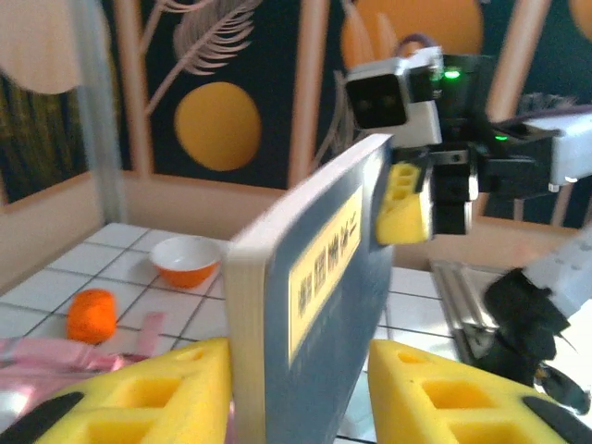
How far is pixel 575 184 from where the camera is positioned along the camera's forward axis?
2.211 feet

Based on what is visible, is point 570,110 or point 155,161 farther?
point 155,161

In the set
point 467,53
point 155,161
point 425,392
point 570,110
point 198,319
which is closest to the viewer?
point 425,392

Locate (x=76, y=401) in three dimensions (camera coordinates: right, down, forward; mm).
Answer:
(-37, 30, 62)

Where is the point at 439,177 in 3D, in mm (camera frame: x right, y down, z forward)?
(108, -35, 270)

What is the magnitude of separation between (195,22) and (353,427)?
70.7 cm

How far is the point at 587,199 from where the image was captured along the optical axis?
67.9cm

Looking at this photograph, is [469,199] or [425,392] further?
[469,199]

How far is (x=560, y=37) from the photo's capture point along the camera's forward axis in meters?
0.598

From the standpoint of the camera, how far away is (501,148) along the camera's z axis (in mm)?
328

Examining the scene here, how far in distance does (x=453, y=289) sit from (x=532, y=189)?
40.2cm

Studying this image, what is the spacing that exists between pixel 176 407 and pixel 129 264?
676mm

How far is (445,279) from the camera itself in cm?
71.2

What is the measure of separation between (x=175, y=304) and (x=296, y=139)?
389 millimetres

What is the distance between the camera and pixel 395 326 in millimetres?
578

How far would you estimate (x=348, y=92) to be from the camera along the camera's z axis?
26.3cm

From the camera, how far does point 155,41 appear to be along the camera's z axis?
701mm

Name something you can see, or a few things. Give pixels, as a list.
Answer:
- blue cover (314, 306)
